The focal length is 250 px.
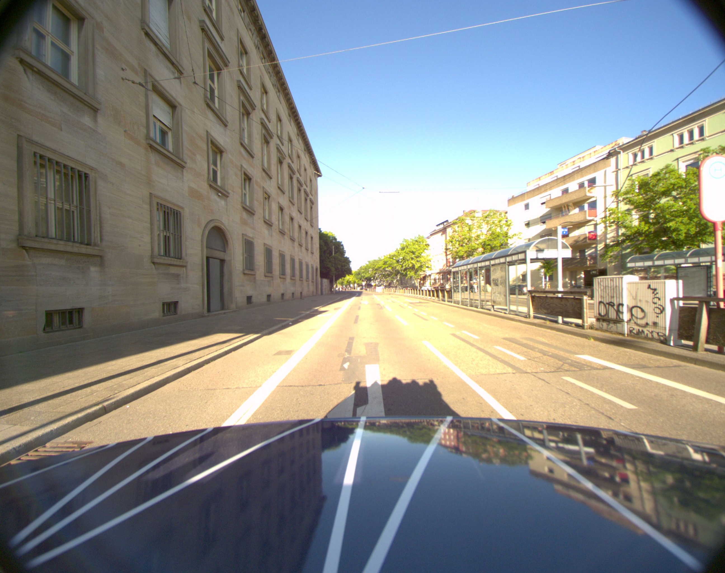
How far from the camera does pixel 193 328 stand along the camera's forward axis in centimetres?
967

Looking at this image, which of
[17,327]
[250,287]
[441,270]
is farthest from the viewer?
[441,270]

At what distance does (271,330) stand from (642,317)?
1070 centimetres

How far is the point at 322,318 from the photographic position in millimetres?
13431

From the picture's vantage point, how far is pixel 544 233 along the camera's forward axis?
36.8 meters

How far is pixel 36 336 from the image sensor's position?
5760 millimetres

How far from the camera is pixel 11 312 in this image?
535 centimetres

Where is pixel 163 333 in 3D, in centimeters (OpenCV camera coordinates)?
(-668, 149, 850)

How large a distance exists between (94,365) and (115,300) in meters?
3.21

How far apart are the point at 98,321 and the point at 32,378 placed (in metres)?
3.14

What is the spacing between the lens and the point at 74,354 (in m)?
5.95

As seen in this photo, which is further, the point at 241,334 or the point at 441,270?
the point at 441,270

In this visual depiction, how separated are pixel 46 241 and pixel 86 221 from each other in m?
0.98

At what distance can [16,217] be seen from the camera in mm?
5457

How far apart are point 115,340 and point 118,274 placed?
76.5 inches

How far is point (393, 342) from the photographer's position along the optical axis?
297 inches

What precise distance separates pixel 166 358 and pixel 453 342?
23.5 ft

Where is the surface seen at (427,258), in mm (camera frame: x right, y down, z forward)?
(15810, -7753, 63255)

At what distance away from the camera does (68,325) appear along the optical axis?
659 cm

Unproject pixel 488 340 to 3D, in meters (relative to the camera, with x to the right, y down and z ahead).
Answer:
(3.54, 1.46, 7.22)

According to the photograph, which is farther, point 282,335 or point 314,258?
point 314,258

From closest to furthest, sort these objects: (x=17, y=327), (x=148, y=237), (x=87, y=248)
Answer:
(x=17, y=327) < (x=87, y=248) < (x=148, y=237)

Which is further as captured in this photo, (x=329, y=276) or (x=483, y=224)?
(x=329, y=276)
